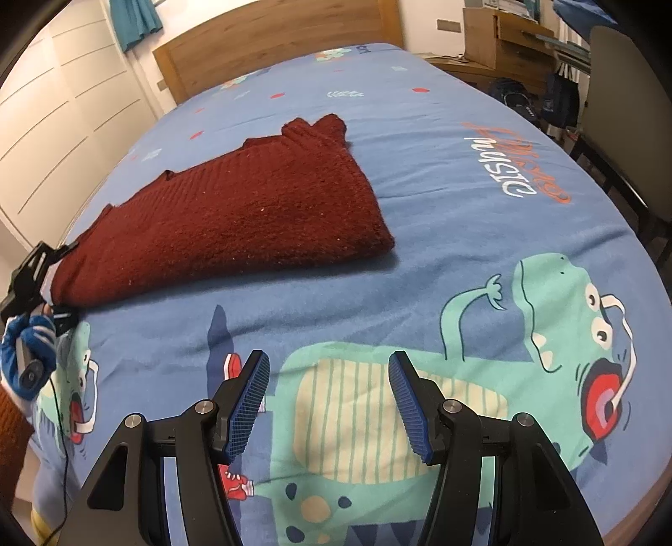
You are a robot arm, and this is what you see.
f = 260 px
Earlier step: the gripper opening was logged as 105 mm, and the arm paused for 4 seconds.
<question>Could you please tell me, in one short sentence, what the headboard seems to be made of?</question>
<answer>The headboard seems to be made of wood.</answer>
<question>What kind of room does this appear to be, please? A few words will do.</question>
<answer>A bedroom</answer>
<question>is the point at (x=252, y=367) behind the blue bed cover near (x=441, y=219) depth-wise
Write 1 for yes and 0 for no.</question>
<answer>0</answer>
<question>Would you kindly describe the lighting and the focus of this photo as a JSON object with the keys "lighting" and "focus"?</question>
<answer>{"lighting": "bright", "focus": "mostly sharp"}</answer>
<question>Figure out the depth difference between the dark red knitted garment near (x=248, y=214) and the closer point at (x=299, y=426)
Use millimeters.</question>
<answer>Depth difference is 52 mm.</answer>
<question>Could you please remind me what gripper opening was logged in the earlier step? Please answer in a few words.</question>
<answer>105 mm</answer>
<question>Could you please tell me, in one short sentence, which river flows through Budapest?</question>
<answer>The Danube flows through Budapest.</answer>
